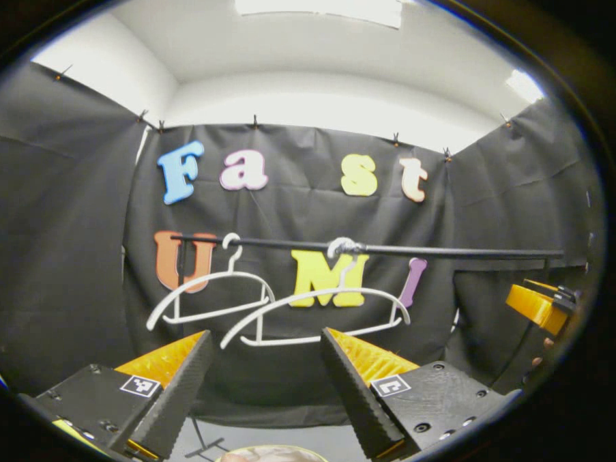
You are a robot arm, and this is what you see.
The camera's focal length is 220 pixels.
Question: From this vantage point, how far off is point (183, 198)? In cm, please.
Answer: 74.0 centimeters, roughly.

Question: What distance separates point (370, 241) from the camera? In cm, please.
Answer: It's about 81.5 centimeters away.

Question: Find the distance between point (196, 222) and the camera. In cm, please.
Answer: 74.8 centimeters or so.

Question: Guess how far point (324, 158) is from the lens. In cm, please.
Answer: Somewhere near 81.9 centimeters.

Question: Camera distance of point (336, 189)? In cm, please.
Answer: Depth: 81.8 centimeters.

